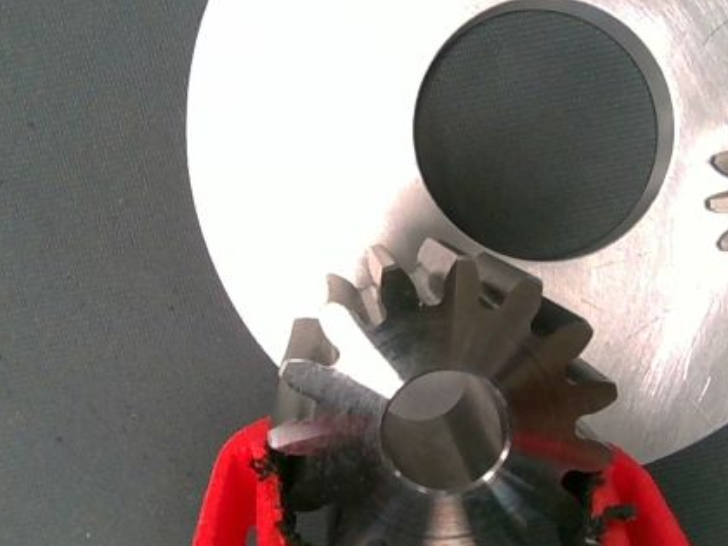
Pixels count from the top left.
1. How far into the scene is the point at pixel (444, 427), counting from the camera in millimeters? Answer in a sentence.
By my estimate, the point at pixel (444, 427) is 82 millimeters from the camera.
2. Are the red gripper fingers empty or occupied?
occupied
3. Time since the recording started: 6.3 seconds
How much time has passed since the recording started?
6.3 seconds
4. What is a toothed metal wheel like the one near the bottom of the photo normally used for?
It is used to transmit rotation by meshing with other toothed parts.
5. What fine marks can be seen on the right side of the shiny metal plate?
scratches
6. The spot at (42, 316) is how far from the camera in millimeters? Answer in a sentence.
The range from the camera to the spot at (42, 316) is 135 millimeters.
7. camera to the spot at (716, 477) distance pls
(in millimeters) Answer in a sentence.
In camera coordinates, the spot at (716, 477) has a depth of 141 millimeters.
